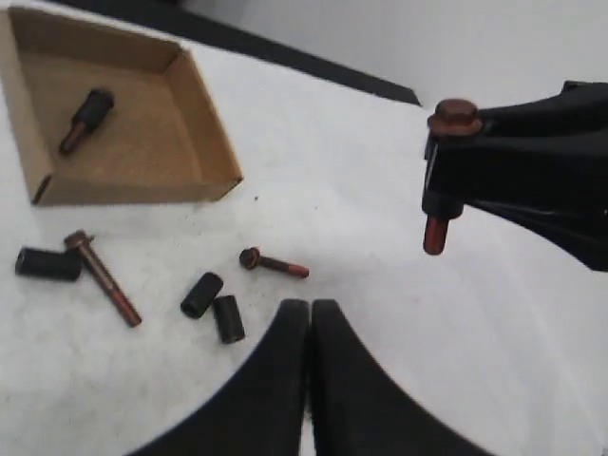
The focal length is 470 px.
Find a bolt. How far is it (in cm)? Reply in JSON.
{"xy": [79, 241], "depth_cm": 30.7}
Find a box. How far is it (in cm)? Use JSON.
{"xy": [159, 149], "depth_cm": 41.2}
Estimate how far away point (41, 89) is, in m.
0.37
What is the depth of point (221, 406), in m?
0.07
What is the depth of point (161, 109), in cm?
43.9
